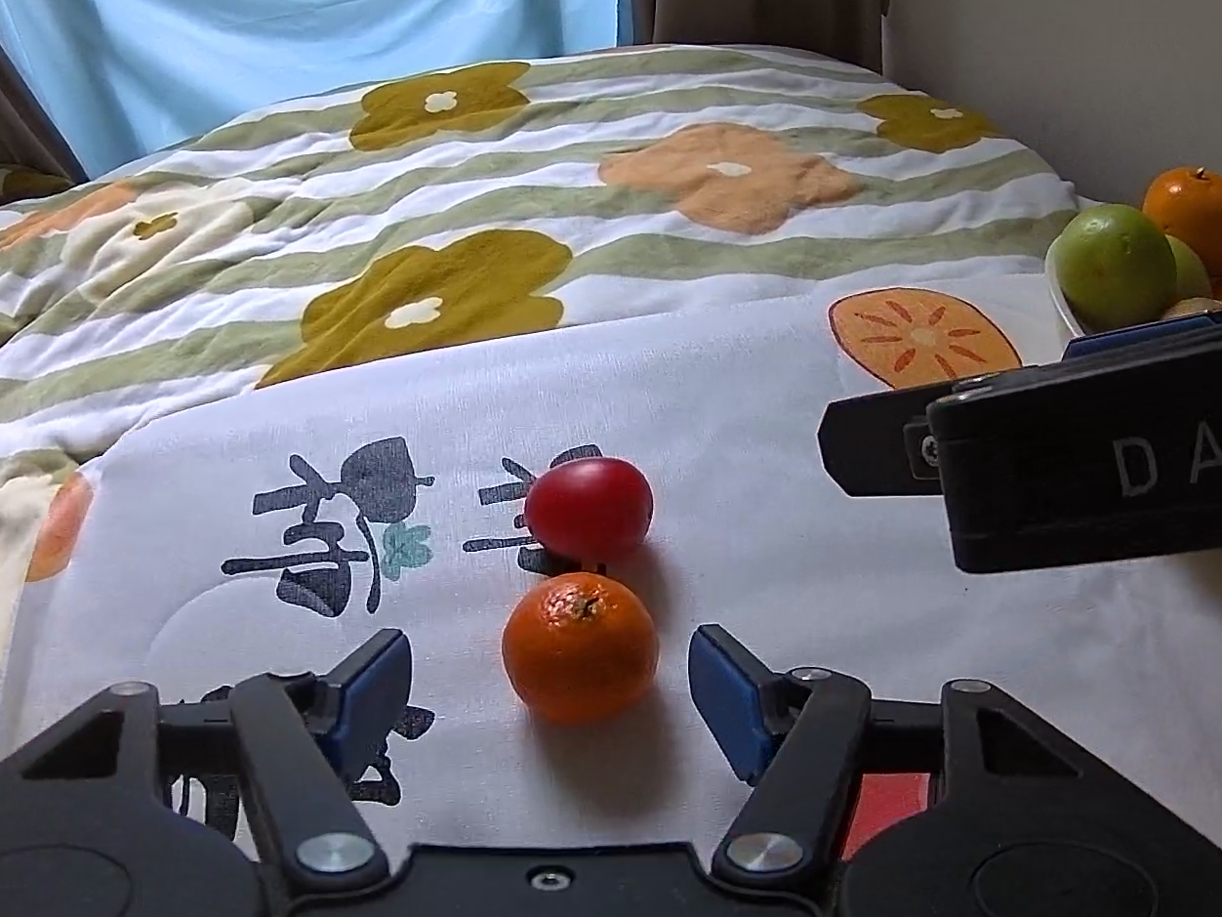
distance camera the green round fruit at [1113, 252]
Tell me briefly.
Around 7.7 inches.
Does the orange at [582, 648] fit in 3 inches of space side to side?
yes
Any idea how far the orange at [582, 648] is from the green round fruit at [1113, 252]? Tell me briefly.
Roughly 9.2 inches in a straight line.
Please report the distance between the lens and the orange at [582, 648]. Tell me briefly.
I'd say 6.3 inches.
